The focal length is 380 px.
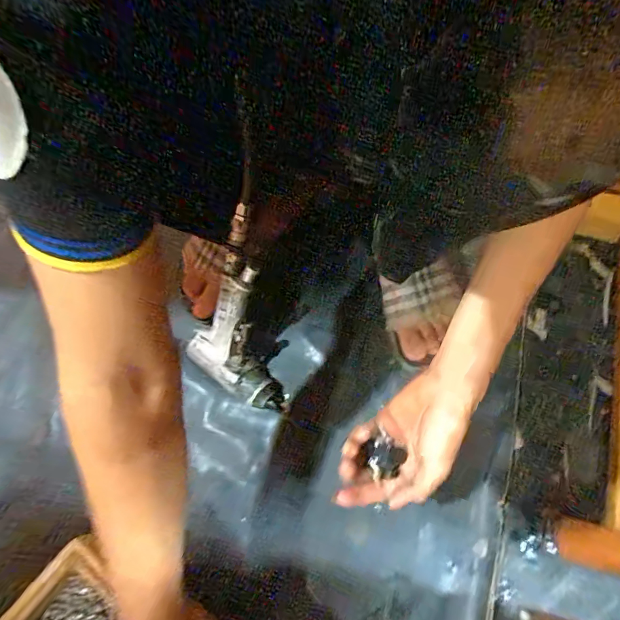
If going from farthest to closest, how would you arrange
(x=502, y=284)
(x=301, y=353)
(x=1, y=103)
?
(x=301, y=353) > (x=502, y=284) > (x=1, y=103)

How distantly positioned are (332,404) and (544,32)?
0.45 metres

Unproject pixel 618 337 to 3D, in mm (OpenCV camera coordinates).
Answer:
(432, 40, 481)

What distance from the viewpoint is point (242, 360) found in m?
0.51

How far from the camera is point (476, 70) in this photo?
1.187ft

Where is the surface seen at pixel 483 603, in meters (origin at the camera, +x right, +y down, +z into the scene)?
(0.195, 0.335, 0.380)

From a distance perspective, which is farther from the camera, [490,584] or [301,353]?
[301,353]

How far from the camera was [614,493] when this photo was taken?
0.40 meters

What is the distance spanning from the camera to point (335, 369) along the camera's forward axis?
20.95 inches

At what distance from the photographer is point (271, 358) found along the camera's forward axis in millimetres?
543

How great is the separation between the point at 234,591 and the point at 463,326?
1.319 ft

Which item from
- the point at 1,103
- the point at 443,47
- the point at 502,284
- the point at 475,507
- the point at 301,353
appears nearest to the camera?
the point at 1,103

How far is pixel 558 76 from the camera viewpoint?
32.9 centimetres

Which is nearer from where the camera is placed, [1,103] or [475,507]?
[1,103]

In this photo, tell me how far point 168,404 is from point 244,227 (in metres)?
0.23

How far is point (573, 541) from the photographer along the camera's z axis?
1.304ft

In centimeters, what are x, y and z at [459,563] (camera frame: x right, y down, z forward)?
(17.8, 30.7, 41.0)

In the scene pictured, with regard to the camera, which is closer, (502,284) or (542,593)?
(502,284)

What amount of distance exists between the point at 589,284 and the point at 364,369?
36.4cm

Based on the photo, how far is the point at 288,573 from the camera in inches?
17.41

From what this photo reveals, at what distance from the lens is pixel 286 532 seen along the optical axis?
0.46 metres

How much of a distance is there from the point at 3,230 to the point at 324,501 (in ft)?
2.32

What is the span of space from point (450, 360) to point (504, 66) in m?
0.27
